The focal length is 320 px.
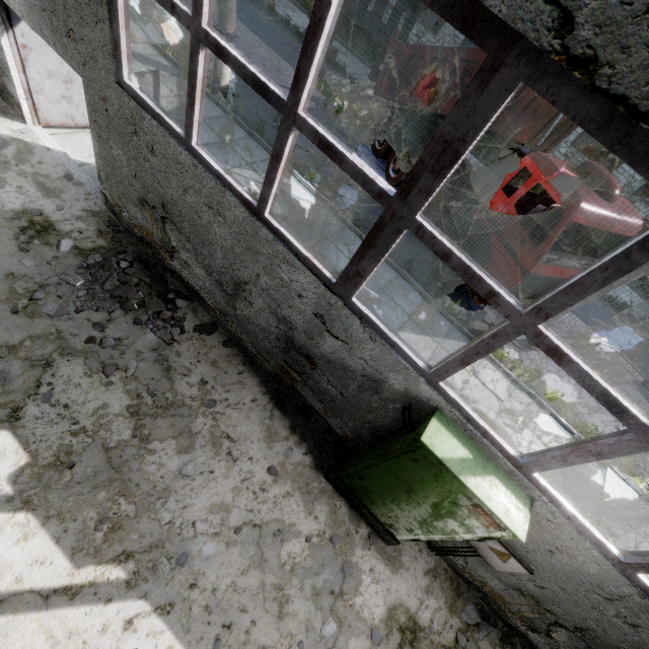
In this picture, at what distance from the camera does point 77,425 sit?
4.28 m

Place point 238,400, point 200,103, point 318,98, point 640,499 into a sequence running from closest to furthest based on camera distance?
point 200,103 < point 238,400 < point 640,499 < point 318,98

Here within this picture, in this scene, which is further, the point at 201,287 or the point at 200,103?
the point at 201,287

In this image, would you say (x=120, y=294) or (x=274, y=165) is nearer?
(x=274, y=165)

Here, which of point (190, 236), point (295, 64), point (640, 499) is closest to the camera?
point (190, 236)

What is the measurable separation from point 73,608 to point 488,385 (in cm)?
814

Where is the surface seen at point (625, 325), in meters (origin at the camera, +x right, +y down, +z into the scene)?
(12.19, 0.02, 13.16)

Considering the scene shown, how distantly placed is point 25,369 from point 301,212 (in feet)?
21.6

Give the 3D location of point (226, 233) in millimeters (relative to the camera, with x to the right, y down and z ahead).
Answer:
(-1311, -1216, 4348)

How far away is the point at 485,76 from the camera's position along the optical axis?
6.61 feet

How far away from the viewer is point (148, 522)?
159 inches

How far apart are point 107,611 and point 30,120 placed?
8571 millimetres

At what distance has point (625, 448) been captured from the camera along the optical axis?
264 centimetres

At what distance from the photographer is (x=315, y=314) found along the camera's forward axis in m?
4.07

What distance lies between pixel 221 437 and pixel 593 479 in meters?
8.69

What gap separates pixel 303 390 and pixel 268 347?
2.95 ft

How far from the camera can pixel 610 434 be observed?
275cm

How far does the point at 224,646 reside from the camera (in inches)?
147

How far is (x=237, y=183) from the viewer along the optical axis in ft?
12.8

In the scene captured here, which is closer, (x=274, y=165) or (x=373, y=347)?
(x=274, y=165)

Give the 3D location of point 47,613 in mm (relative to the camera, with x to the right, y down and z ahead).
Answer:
(-2870, 2985, 3357)

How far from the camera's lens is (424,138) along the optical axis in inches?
421

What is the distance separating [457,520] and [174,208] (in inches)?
217
